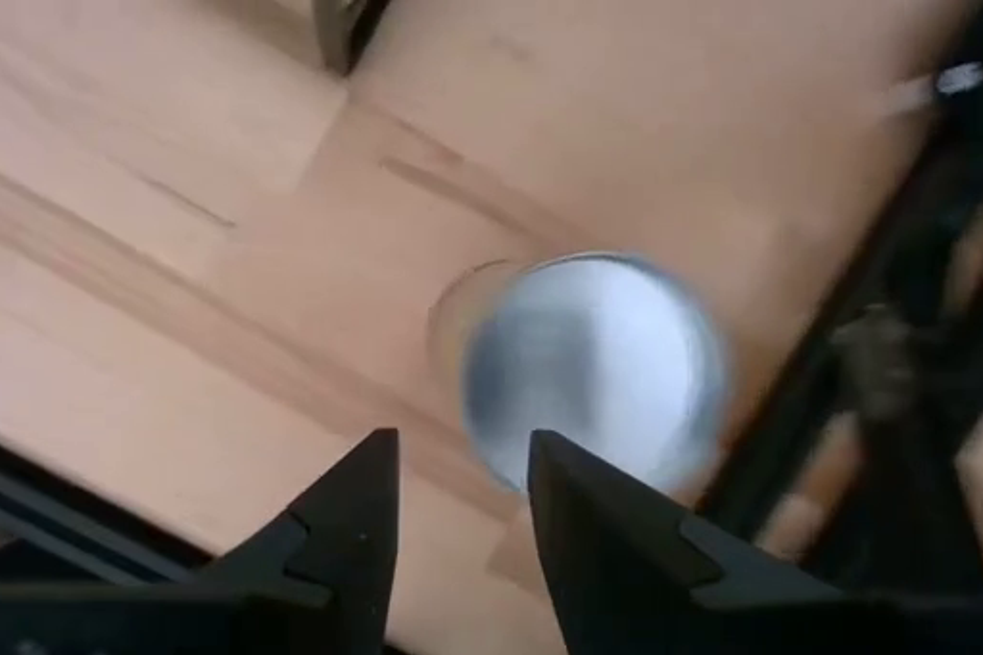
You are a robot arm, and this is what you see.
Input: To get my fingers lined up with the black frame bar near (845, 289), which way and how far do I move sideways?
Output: Something like 0.158 metres to the right.
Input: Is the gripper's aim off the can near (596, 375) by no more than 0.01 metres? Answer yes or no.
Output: No
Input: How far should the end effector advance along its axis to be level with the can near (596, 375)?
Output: Approximately 0.041 metres.
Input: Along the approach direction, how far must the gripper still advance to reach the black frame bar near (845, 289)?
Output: Around 0.140 metres to go.
